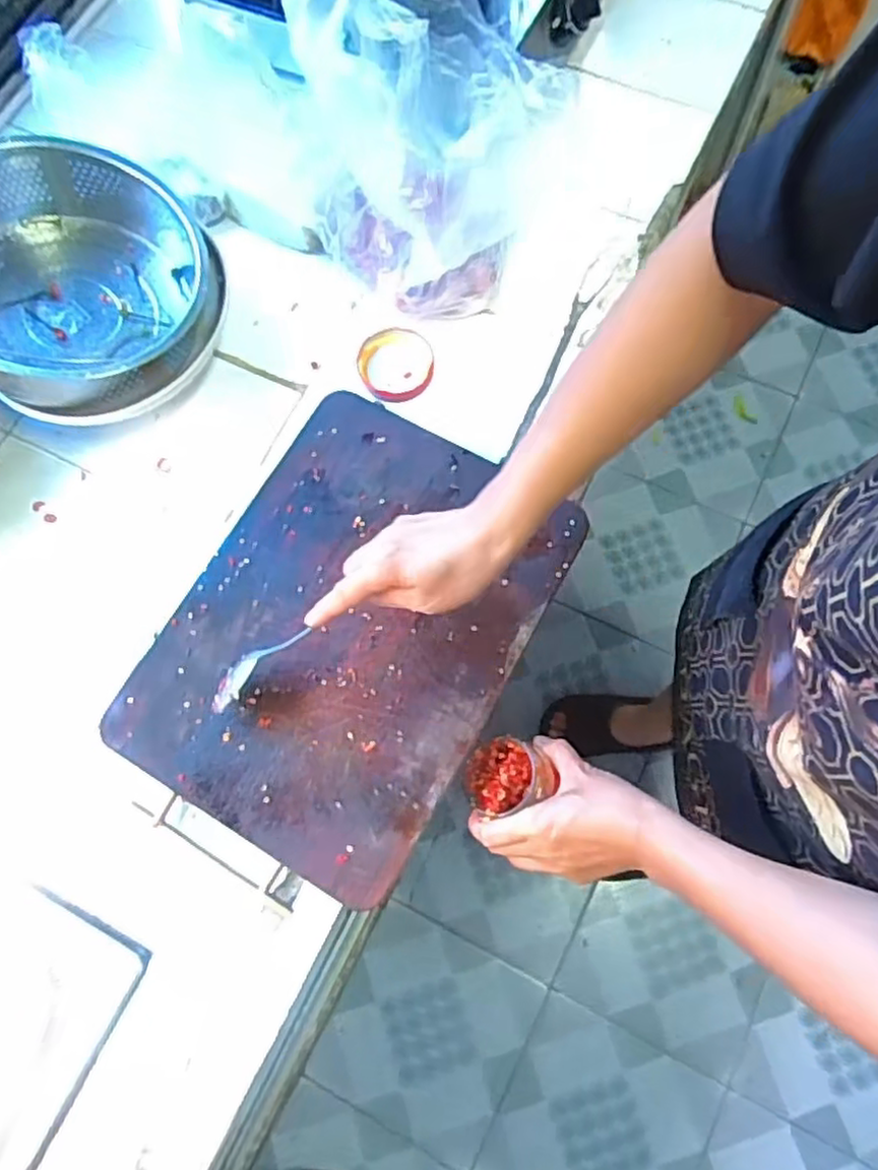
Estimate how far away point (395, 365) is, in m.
0.627
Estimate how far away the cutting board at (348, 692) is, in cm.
55.5
